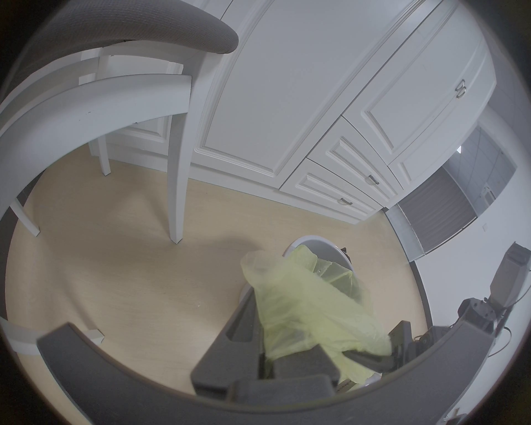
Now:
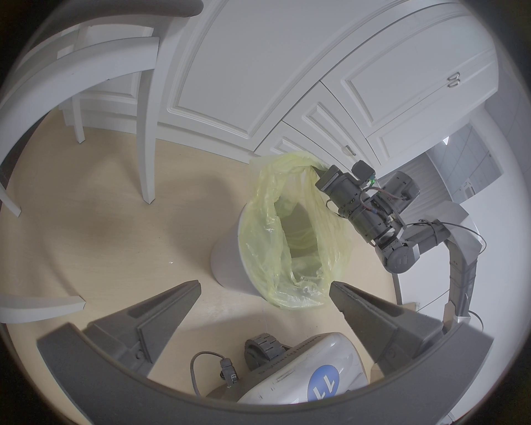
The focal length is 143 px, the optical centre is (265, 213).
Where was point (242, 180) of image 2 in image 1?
[268, 218]
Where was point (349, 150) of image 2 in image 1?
[372, 180]
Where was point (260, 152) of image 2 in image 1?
[285, 189]
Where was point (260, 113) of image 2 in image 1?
[285, 151]
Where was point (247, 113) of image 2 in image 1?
[273, 152]
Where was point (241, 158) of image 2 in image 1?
[266, 196]
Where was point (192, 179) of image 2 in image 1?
[219, 218]
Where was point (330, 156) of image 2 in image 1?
[354, 187]
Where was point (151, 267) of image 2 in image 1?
[176, 309]
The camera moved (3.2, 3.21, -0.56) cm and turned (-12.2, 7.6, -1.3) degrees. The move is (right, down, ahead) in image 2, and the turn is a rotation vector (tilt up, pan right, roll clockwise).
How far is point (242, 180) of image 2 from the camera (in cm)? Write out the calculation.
Same point in image 1: (268, 218)
Lens distortion: small
Without the rotation = (268, 218) rotated by (12.2, -7.6, 1.3) degrees = (249, 187)
Shift in x = 249 - 242 = 7 px, too small to triangulate
Depth ≈ 58.6 cm
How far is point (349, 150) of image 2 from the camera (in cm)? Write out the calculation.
Same point in image 1: (372, 180)
Lens distortion: too large to triangulate
Depth ≈ 60.6 cm
